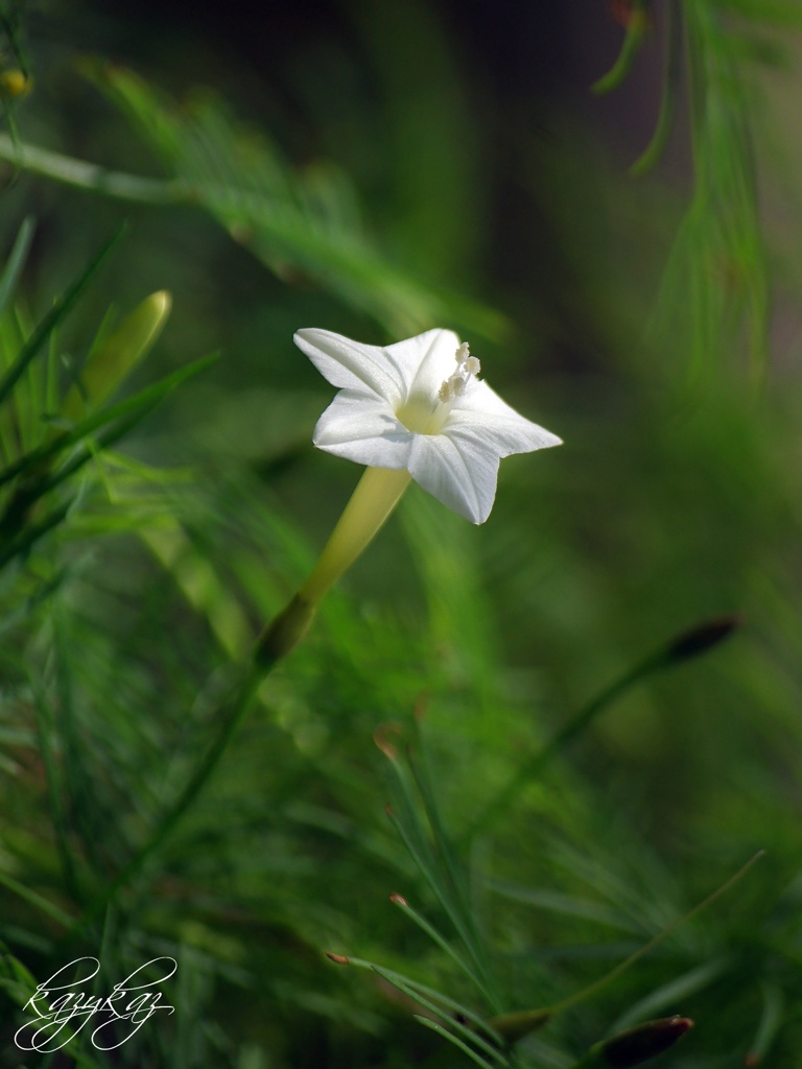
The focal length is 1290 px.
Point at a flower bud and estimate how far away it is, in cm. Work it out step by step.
Position in the image: (118, 356)
Endpoints: (65, 418), (169, 294)
Apparent span = √((169 - 65)² + (418 - 294)²) = 162 px
Physical span ≈ 1.4 cm
Distance = focal length × physical span / apparent span = 1290 × 1.4 / 162 = 11.1 cm
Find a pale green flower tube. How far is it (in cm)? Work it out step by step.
Position in the image: (335, 557)
Endpoints: (262, 664), (395, 472)
Apparent span = √((395 - 262)² + (664 - 472)²) = 234 px
Physical span ≈ 1.9 cm
Distance = focal length × physical span / apparent span = 1290 × 1.9 / 234 = 10.5 cm
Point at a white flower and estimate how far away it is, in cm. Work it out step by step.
Position in the image: (419, 413)
Endpoints: (296, 343), (559, 444)
Apparent span = √((559 - 296)² + (444 - 343)²) = 282 px
Physical span ≈ 2.2 cm
Distance = focal length × physical span / apparent span = 1290 × 2.2 / 282 = 10.1 cm
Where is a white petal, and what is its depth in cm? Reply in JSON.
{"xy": [352, 363], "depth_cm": 10.4}
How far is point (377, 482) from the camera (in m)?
0.106
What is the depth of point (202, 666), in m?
0.146
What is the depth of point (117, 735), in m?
0.130
